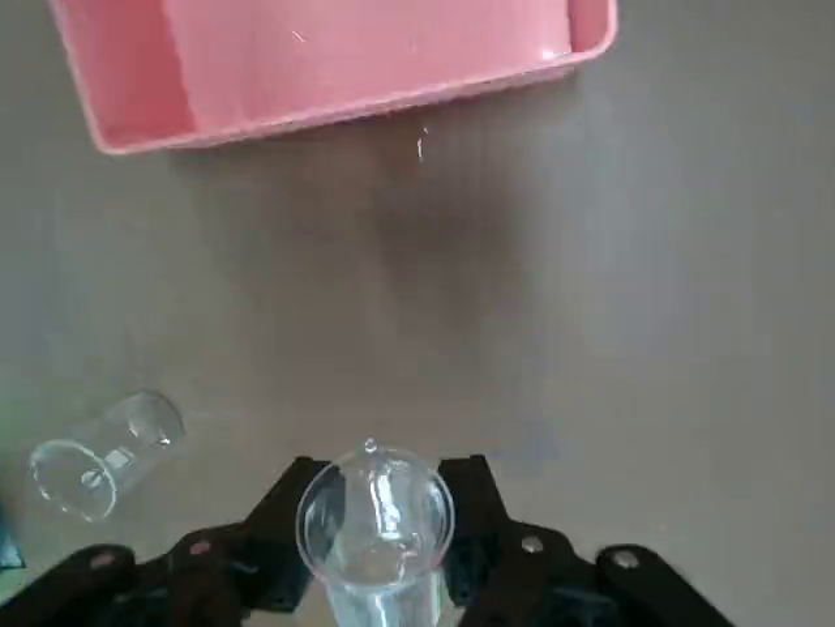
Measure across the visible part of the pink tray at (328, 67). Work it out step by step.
Real size: about 31.1 cm
Edge pixels: (73, 77), (559, 77)
Apparent size = 559 - 73 = 486 px
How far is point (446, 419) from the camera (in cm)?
44.4
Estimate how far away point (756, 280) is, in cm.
36.6
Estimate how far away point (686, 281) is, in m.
0.375
